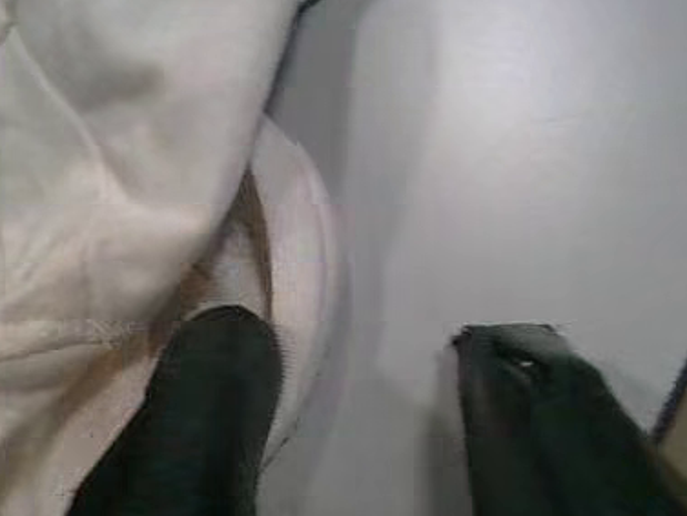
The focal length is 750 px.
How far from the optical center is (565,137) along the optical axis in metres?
0.12

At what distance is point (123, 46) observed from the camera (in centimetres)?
12.3

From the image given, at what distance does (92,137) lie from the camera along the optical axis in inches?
4.96

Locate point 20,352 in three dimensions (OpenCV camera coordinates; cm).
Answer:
(-4.7, 1.4, 10.5)

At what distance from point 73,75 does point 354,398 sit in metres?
0.07

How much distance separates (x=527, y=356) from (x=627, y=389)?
0.062 ft

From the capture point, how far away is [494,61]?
13.3 centimetres

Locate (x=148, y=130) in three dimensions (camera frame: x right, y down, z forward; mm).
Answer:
(-32, -21, 121)

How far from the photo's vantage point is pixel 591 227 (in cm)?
11.5

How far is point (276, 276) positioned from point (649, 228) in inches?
2.23

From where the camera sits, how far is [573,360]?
0.09 m

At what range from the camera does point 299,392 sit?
0.349 feet

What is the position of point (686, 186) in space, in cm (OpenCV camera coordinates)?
(5.2, -1.1, 11.5)

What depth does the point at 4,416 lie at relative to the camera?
105mm

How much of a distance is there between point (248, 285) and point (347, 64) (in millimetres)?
46

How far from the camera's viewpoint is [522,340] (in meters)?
0.10

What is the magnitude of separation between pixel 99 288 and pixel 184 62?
41mm

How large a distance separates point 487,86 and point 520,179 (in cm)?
1.9

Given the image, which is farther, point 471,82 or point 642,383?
point 471,82
